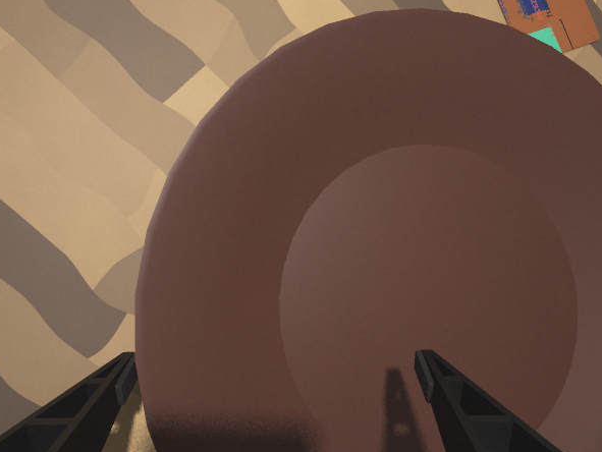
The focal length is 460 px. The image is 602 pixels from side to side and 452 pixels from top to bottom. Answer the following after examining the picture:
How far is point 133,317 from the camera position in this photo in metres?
0.18

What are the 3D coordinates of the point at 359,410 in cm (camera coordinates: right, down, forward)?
(2.4, 7.8, 19.4)

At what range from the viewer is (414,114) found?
0.694 ft

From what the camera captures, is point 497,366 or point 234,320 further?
point 497,366

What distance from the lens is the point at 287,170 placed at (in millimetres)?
193

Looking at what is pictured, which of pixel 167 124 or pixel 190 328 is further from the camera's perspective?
pixel 167 124

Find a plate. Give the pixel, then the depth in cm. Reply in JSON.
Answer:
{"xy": [389, 251], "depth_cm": 20.5}

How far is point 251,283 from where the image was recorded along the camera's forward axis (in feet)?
0.61

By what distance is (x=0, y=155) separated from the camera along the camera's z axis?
0.18m

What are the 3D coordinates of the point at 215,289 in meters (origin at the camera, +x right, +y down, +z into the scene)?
(-0.033, 0.024, 0.176)

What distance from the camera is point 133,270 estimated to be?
0.18 meters

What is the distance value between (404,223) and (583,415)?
0.12 meters

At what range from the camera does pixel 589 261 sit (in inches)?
8.94

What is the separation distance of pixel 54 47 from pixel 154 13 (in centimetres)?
4.2

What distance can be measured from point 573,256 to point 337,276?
0.12 meters

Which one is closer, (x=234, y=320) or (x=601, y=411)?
(x=234, y=320)

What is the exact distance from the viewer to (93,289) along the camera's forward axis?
7.03 inches
